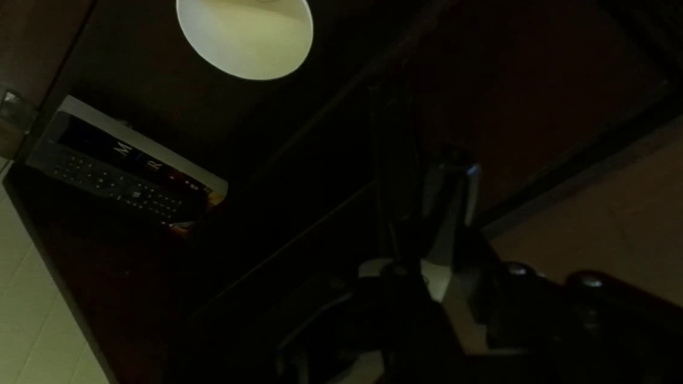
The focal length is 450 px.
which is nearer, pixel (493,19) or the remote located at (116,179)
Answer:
Pixel (493,19).
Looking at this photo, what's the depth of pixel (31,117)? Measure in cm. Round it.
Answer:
49cm.
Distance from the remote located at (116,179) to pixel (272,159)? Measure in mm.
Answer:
166mm.
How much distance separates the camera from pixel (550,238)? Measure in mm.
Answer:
244mm.
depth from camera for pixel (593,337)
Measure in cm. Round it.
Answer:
9cm.
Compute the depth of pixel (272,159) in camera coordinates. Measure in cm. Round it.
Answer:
53cm.
